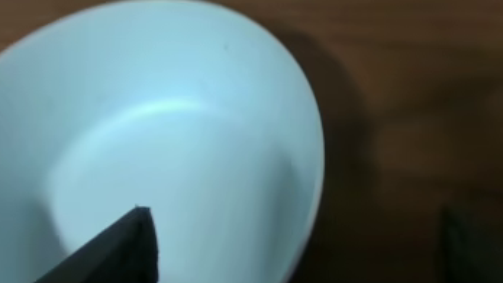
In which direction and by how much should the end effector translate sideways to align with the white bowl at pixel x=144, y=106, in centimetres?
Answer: 5.7 to the left
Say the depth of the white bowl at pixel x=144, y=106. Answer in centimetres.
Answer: 18.8
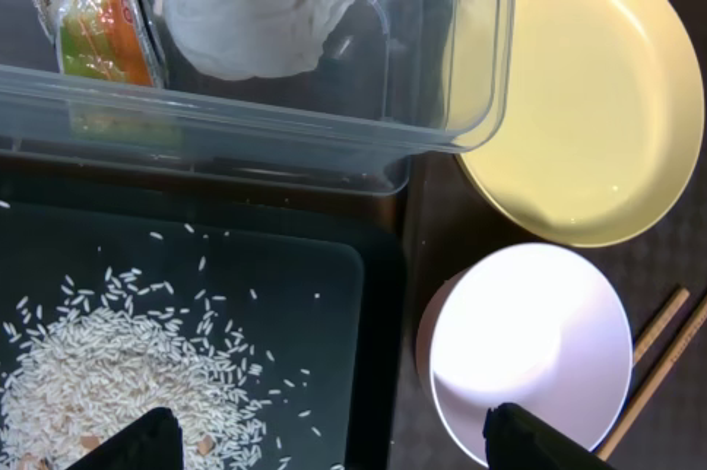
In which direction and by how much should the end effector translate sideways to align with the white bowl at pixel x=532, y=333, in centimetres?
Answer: 12.4 to the right
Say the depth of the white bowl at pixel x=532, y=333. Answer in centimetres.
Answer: 28.8
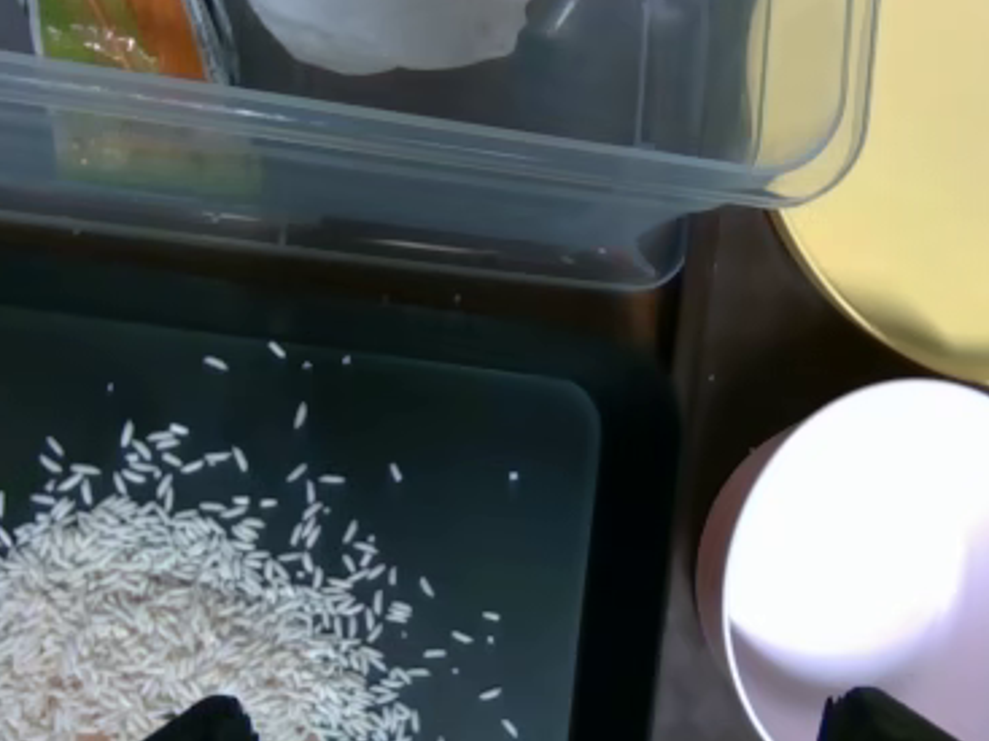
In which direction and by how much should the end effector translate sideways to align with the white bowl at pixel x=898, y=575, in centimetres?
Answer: 12.1 to the right
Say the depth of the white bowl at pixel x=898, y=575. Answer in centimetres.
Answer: 28.7
